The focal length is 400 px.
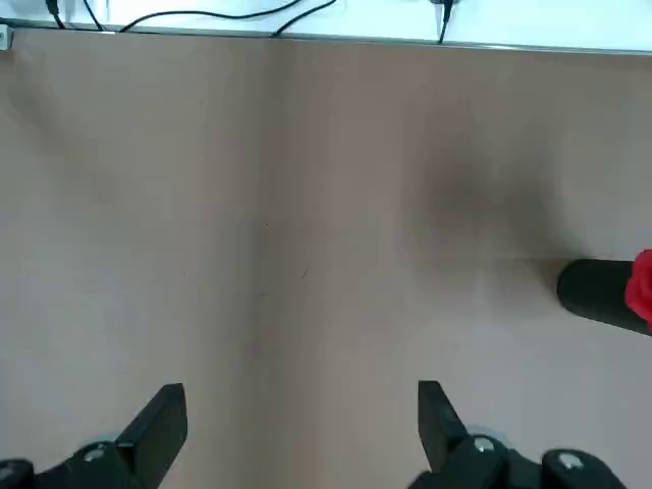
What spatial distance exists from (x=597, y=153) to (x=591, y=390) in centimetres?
38.9

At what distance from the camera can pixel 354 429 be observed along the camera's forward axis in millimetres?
636

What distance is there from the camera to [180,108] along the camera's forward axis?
63.4cm

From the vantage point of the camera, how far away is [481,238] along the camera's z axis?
0.638 metres

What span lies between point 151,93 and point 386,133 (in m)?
0.386

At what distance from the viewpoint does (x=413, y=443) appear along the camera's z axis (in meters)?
0.637

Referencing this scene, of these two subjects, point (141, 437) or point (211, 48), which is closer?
point (141, 437)

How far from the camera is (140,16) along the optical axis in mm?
637

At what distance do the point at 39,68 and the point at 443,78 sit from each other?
65.4 cm

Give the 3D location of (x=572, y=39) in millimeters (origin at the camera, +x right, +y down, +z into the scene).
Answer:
(402, -341, 643)

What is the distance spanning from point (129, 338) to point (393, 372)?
16.88 inches

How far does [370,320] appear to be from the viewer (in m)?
0.637

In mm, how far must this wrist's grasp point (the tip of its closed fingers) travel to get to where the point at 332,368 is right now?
501

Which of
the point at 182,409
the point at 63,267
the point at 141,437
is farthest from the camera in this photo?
the point at 63,267

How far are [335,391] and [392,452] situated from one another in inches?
5.38

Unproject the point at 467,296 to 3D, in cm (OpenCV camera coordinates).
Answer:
(22.6, 8.2, 63.8)

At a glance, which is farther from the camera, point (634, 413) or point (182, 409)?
point (634, 413)

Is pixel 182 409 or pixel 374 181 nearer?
pixel 182 409

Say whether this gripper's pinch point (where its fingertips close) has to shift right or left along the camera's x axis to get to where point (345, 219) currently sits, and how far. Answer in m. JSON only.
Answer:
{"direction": "right", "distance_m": 0.038}

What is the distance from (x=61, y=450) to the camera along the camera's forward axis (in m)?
0.631

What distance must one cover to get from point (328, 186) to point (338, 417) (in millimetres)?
373

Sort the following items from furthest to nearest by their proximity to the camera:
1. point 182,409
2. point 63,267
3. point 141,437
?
point 63,267
point 182,409
point 141,437

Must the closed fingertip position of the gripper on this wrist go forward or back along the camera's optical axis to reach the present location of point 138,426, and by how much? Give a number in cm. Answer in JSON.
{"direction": "back", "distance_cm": 4.5}

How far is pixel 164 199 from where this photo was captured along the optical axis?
2.078 feet

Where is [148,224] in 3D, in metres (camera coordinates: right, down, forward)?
(-0.288, -0.035, 0.633)

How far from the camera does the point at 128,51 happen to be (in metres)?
0.634

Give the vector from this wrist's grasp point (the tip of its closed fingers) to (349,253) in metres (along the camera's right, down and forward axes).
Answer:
(0.045, -0.043, 0.481)
